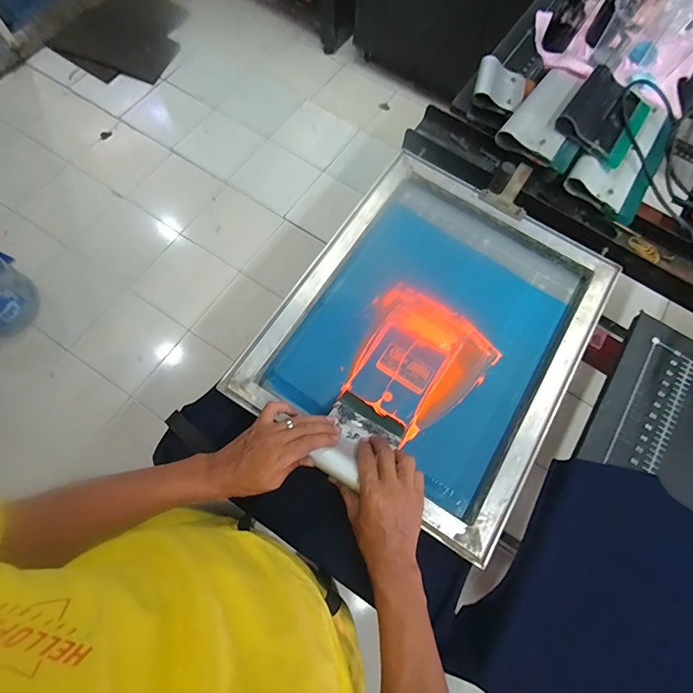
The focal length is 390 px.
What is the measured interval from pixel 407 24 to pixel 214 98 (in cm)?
88.5

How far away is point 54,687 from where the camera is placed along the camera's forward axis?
18.2cm

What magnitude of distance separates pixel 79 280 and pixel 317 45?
1.51m

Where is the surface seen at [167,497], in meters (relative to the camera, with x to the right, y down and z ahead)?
(-0.192, 0.162, 0.424)

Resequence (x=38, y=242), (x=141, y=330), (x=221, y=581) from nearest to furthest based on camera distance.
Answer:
1. (x=221, y=581)
2. (x=141, y=330)
3. (x=38, y=242)

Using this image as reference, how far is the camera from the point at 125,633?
0.23 meters

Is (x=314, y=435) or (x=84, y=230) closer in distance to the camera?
(x=314, y=435)

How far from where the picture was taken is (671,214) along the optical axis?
73.9 centimetres

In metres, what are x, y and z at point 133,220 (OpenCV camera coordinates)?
(-0.863, -0.511, 1.602)

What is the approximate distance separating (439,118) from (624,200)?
1.148 feet

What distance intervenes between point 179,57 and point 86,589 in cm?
223.7

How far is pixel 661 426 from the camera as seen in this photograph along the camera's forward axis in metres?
0.58

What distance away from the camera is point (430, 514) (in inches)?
20.02

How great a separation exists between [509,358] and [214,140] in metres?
1.72

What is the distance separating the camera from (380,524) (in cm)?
43.8

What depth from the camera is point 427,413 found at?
0.57 meters

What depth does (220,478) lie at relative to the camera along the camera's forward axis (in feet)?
1.48

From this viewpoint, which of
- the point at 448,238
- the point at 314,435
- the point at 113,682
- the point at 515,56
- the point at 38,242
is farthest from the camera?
the point at 38,242

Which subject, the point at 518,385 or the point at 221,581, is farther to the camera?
the point at 518,385

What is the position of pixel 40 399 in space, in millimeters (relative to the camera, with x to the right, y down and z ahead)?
(-1036, 181, 1338)

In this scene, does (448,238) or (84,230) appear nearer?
(448,238)

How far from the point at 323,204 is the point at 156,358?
2.886ft

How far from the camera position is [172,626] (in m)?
0.25
